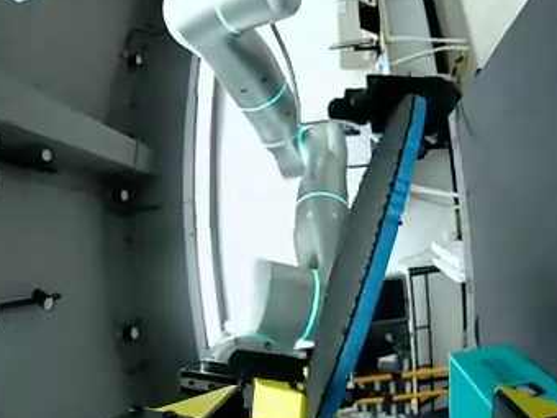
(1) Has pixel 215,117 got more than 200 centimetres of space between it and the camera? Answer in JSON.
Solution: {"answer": true}
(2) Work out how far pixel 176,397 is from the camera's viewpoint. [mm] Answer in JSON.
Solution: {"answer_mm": 3107}
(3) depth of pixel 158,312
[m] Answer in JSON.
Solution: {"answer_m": 3.227}
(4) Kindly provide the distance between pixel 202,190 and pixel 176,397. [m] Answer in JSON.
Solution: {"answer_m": 2.083}
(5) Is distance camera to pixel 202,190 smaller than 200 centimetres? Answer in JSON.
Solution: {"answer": false}
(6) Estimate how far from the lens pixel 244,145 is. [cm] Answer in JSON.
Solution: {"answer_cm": 358.5}
